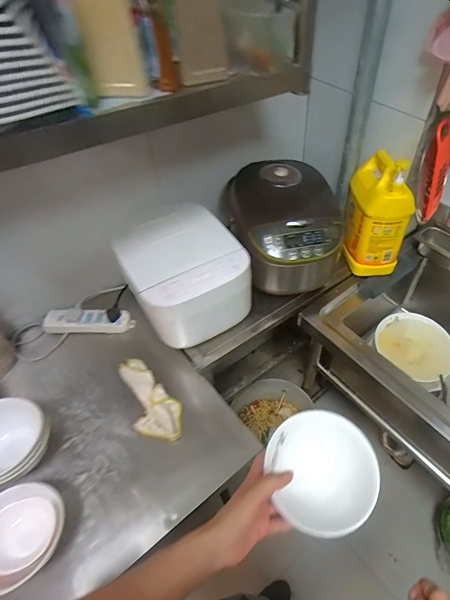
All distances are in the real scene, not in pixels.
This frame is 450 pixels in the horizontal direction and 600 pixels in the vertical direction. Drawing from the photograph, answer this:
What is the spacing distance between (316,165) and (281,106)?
261mm

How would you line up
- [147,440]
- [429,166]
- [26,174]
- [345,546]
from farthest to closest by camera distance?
[345,546] → [429,166] → [147,440] → [26,174]

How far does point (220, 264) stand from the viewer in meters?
0.74

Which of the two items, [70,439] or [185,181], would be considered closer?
[70,439]

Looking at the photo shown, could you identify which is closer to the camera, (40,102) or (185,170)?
(40,102)

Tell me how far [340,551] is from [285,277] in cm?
110.8

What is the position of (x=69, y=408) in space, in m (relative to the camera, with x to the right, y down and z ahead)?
(-0.323, 0.234, 0.794)

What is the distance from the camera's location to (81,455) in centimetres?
71.7

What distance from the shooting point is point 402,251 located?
105.4 cm

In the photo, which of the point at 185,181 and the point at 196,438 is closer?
the point at 196,438

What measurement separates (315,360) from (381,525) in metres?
0.75

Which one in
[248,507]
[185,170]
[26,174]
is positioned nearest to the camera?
[248,507]

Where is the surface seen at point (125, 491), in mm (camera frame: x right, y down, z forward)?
(-176, 354, 663)

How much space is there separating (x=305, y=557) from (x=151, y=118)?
1.50m

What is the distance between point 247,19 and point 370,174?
0.48 meters

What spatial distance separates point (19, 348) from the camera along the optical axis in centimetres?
93.3

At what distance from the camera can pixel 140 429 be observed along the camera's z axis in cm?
72.7

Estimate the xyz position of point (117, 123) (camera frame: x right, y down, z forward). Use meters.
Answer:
(-0.151, -0.258, 0.551)

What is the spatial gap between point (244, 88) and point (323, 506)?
0.69m

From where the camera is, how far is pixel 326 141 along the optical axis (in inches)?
47.00

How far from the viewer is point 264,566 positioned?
1.25 metres

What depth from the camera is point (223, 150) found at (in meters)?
1.05

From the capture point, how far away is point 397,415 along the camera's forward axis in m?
1.48
